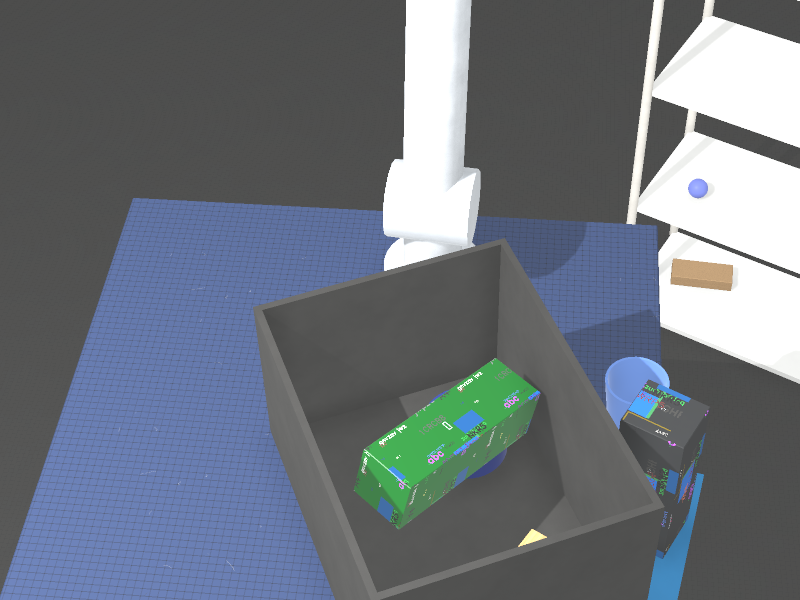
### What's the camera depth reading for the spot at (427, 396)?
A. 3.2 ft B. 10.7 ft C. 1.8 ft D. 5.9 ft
D.

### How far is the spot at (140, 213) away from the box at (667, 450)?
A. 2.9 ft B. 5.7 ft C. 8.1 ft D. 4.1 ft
A.

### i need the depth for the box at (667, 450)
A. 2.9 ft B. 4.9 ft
B.

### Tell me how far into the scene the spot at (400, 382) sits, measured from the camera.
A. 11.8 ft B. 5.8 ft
B.

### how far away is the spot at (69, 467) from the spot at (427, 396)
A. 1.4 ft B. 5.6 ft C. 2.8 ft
A.

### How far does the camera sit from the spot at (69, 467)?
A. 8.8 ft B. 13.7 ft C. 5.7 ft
C.

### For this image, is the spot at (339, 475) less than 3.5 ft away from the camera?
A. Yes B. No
B.

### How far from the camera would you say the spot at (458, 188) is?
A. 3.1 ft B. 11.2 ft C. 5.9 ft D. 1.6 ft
C.

